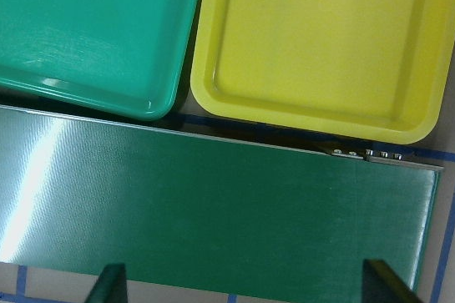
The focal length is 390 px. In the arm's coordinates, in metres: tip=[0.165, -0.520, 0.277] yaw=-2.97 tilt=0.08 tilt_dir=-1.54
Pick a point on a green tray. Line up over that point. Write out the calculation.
Green tray: at (76, 17)
Going straight down, the gripper lands at: (223, 184)
Offset right in the picture ≈ -0.155 m
Offset up in the picture ≈ 0.176 m
Picture right, in the arm's axes = (cos(yaw), sin(yaw)) = (cos(-2.97), sin(-2.97)) = (-0.985, -0.171)
Picture up, in the arm's axes = (-sin(yaw), cos(yaw)) = (0.171, -0.985)
Move = offset right × picture right + offset up × picture up = -0.155 × (-0.985, -0.171) + 0.176 × (0.171, -0.985) = (0.183, -0.147) m
New position = tip + move = (0.165, -0.520) + (0.183, -0.147) = (0.348, -0.667) m
Length of the move = √(0.183² + (-0.147)²) = 0.235 m
Lined up to begin with (within 0.02 m)? 0.235 ≥ 0.02, so no
